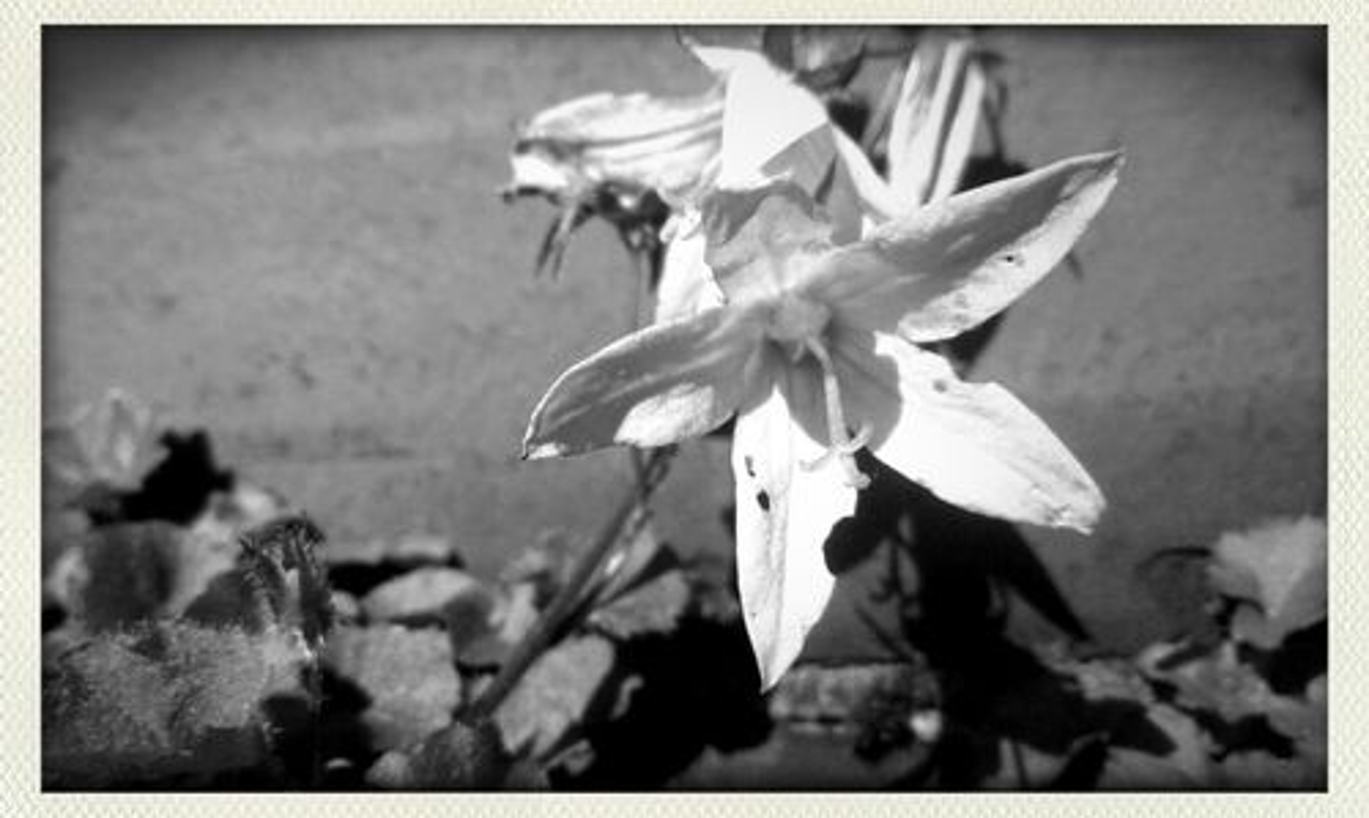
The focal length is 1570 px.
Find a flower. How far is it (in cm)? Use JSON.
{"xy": [841, 373], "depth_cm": 17.7}
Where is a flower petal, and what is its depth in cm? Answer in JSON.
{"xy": [784, 518], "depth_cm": 17.2}
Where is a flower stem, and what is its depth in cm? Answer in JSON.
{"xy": [573, 586], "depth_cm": 20.3}
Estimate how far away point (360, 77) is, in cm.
23.3
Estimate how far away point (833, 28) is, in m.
0.196
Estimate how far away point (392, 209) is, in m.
0.235
